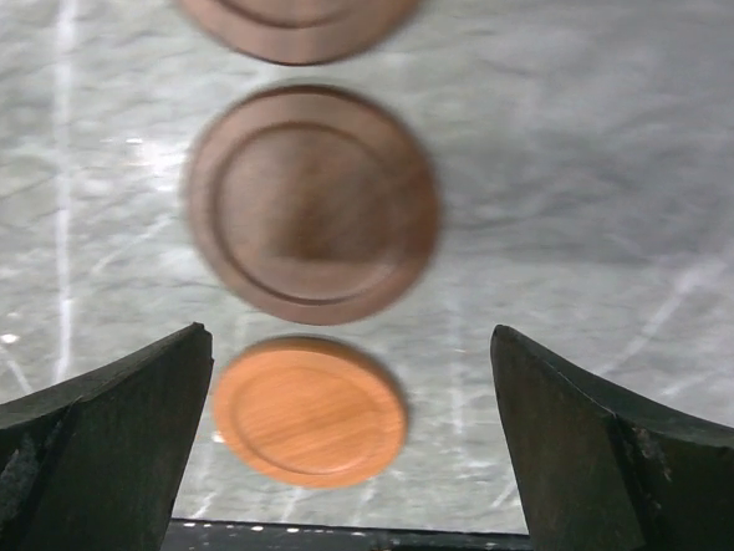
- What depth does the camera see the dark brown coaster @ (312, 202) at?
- It's about 17.2 cm away.
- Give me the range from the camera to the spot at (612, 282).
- Close to 18.2 cm.
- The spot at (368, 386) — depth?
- About 20.9 cm from the camera.
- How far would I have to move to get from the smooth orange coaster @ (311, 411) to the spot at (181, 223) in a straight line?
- The distance is about 10.0 cm.
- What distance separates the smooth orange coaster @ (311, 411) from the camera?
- Roughly 22.1 cm.
